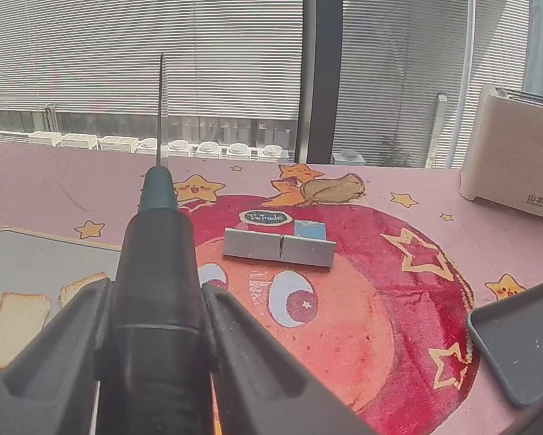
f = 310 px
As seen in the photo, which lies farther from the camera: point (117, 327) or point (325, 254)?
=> point (325, 254)
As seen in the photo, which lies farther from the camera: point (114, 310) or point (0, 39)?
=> point (0, 39)
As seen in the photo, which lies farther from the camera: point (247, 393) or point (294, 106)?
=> point (294, 106)
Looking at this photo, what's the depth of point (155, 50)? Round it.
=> 0.82 metres
